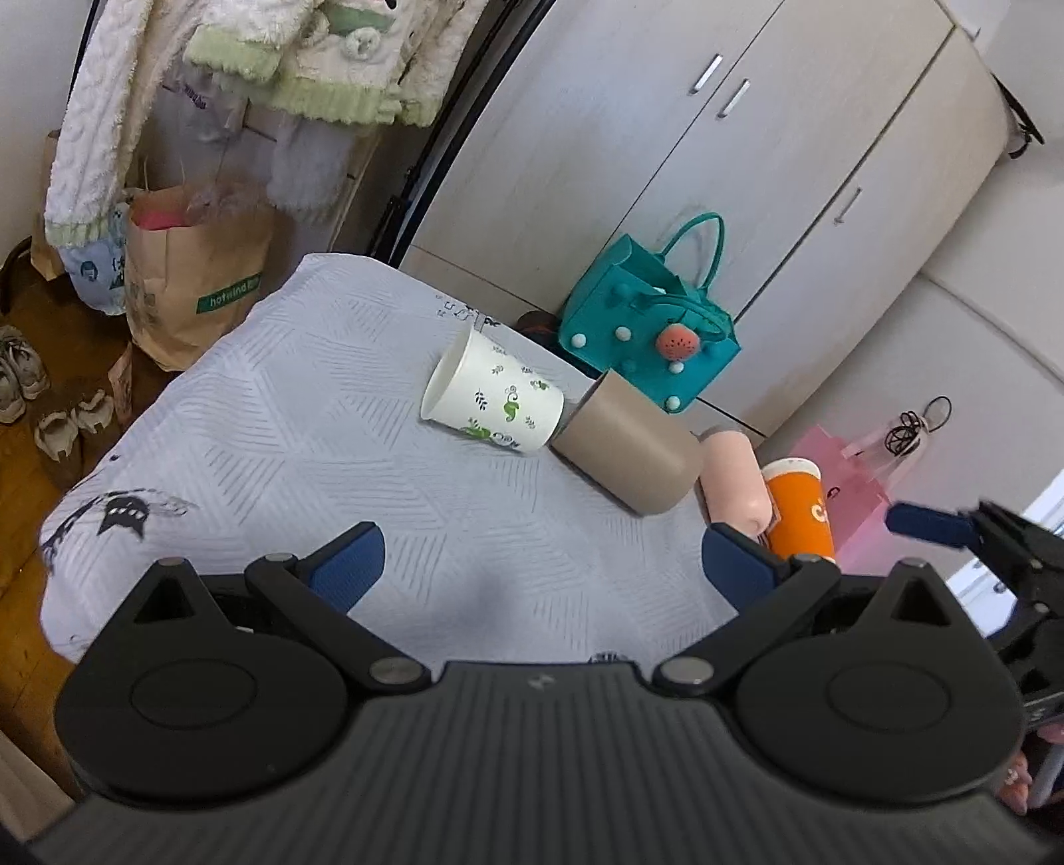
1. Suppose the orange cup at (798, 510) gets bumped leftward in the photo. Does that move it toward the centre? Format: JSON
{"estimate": "yes"}
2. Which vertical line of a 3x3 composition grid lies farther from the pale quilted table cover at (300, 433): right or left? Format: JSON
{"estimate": "right"}
